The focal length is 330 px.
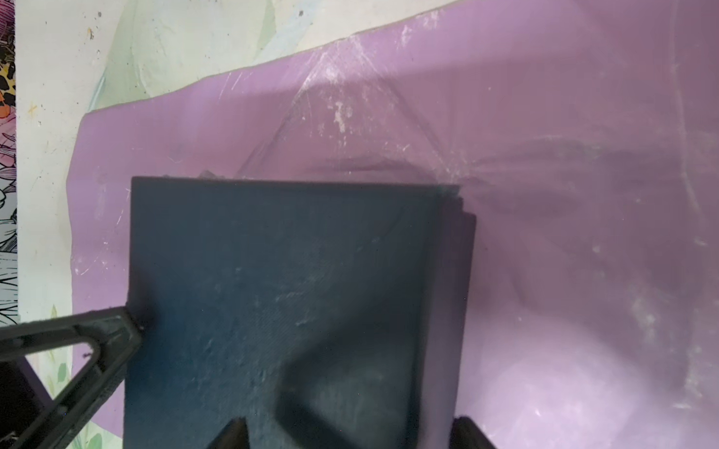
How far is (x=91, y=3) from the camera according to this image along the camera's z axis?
0.30 m

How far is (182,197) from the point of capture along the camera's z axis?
0.404 feet

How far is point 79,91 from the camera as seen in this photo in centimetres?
31.3

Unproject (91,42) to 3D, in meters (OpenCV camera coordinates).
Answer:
(-0.244, -0.154, 0.302)

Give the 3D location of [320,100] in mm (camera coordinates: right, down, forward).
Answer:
(-22, -63, 186)

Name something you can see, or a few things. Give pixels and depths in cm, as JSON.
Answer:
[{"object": "paper", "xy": [649, 243], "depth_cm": 11.9}]

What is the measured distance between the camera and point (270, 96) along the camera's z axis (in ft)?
0.67

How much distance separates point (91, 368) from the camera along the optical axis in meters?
0.11

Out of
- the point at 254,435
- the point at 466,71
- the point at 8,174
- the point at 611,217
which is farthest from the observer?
the point at 8,174

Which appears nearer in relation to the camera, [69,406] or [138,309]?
[69,406]

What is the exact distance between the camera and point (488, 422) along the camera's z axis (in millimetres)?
140

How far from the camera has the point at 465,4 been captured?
6.00 inches

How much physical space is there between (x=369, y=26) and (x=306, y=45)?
0.04m

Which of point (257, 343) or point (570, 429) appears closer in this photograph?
point (257, 343)

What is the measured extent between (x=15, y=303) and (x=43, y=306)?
0.14 m

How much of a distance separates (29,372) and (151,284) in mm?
81

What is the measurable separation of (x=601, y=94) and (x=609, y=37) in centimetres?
1.9

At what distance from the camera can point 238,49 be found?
8.51 inches
